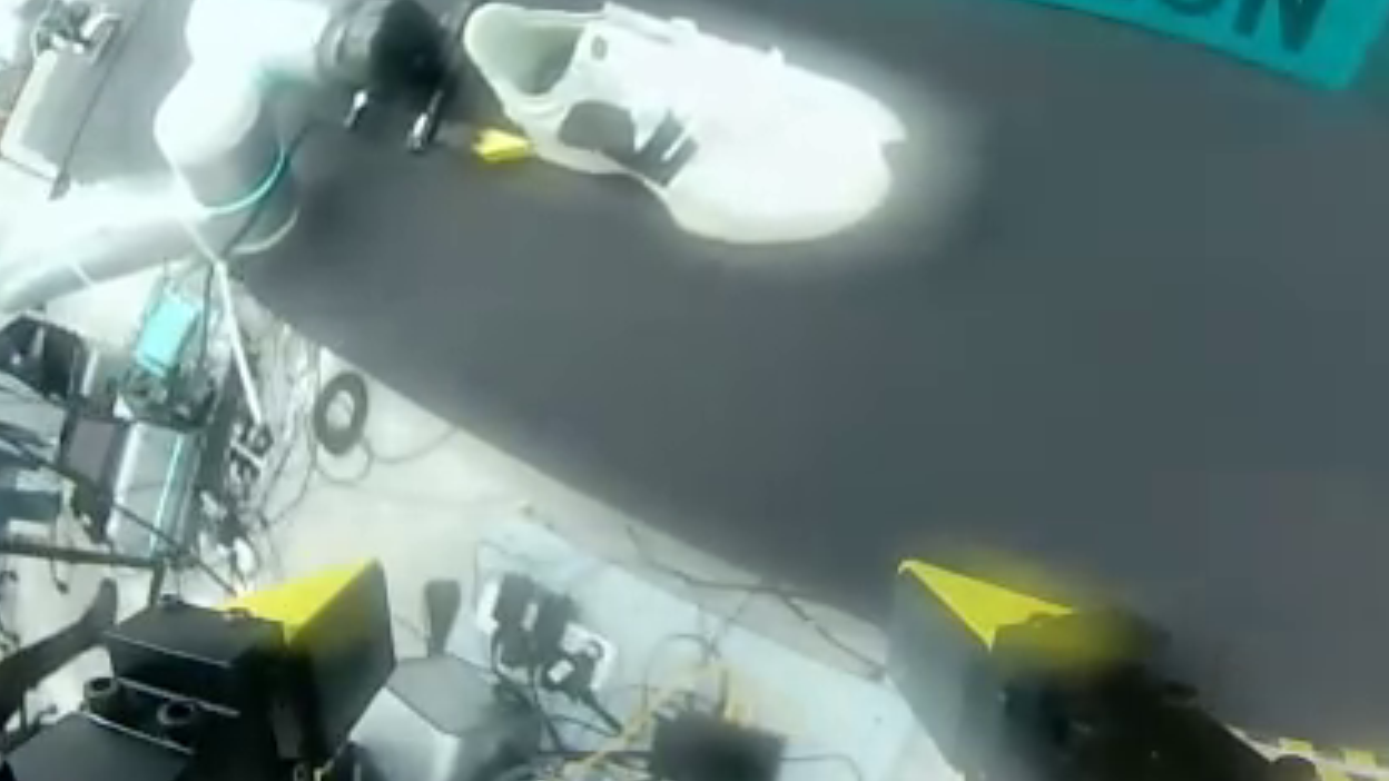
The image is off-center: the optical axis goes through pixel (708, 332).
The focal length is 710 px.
[request] What would the coordinates of the shoe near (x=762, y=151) be in the camera's reference frame (x right, y down, z forward), in inches?
[reply] (2.4, -3.5, 14.3)
